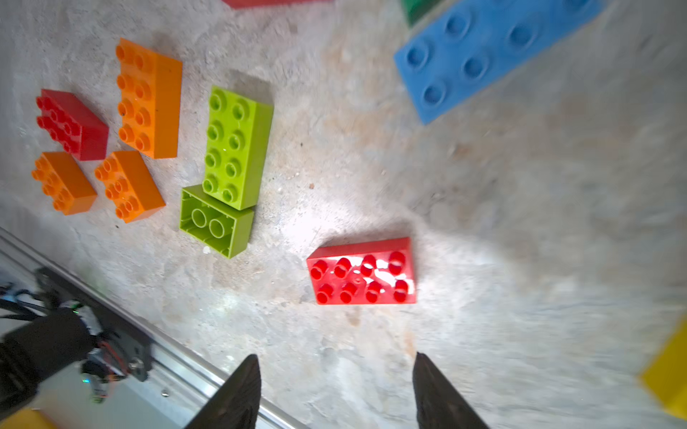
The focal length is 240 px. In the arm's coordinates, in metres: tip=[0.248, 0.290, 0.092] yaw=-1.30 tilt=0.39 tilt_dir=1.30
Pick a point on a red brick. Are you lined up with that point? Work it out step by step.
Red brick: at (363, 273)
Where the gripper would land: (367, 287)
Offset right in the image: about -0.003 m
Offset up in the image: about 0.008 m
Image right, in the arm's axes = (cos(yaw), sin(yaw)) = (cos(-1.30), sin(-1.30)) = (0.267, -0.964)
Image up, in the arm's axes = (-sin(yaw), cos(yaw)) = (0.964, 0.267)
Move = offset right * image right + offset up * image up = -0.003 * (0.267, -0.964) + 0.008 * (0.964, 0.267) = (0.007, 0.005) m
New position = tip + move = (0.248, 0.290) + (0.007, 0.005) = (0.255, 0.295) m
Distance to move = sqrt(0.007^2 + 0.005^2) = 0.009 m
Lined up (within 0.02 m)? 0.009 < 0.02, so yes
